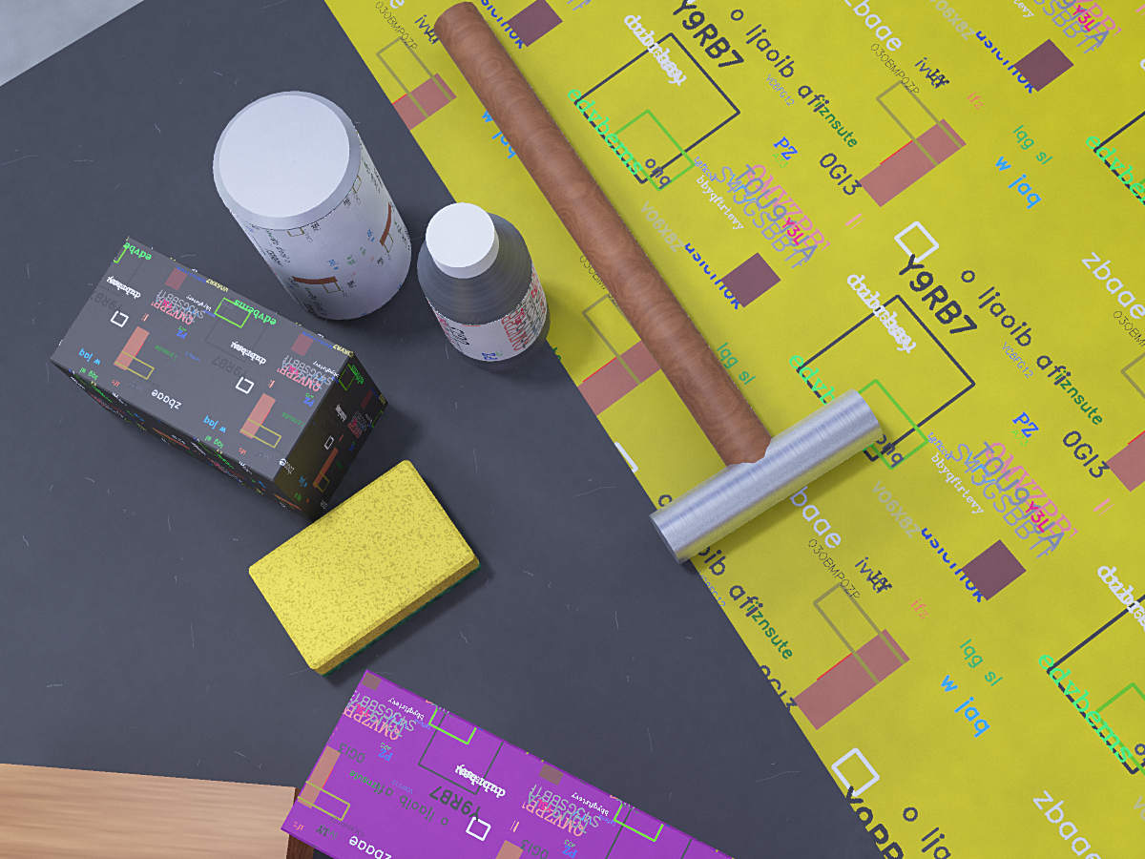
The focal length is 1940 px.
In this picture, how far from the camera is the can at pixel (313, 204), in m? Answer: 0.834 metres.
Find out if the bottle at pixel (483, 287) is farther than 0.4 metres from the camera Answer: Yes.
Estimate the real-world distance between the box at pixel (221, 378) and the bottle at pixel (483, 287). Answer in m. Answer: 0.124 metres.
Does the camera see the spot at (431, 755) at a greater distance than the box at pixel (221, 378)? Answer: No.
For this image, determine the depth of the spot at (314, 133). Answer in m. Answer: 0.844 metres.
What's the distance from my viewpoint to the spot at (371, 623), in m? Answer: 0.878 metres.
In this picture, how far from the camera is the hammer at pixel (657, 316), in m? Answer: 0.903 metres.
